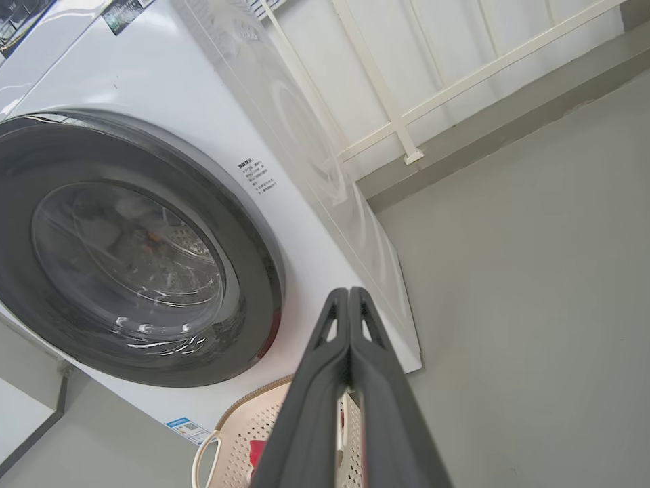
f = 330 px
Can you tell how far the spot at (300, 313) is from the camera?
Answer: From the lens, the spot at (300, 313) is about 56 centimeters away.
what depth is the spot at (107, 407) at
Answer: The scene depth at the spot at (107, 407) is 136 centimeters.
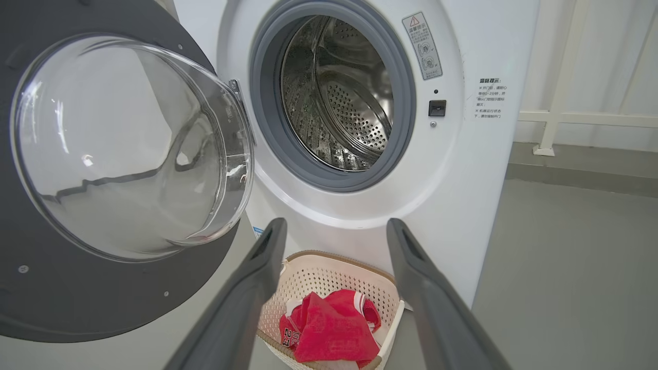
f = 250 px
Can you tell how far the spot at (545, 204) is from the camera?
Answer: From the lens, the spot at (545, 204) is about 88 centimeters away.
what depth is the spot at (317, 116) at
Answer: The scene depth at the spot at (317, 116) is 85 centimeters.
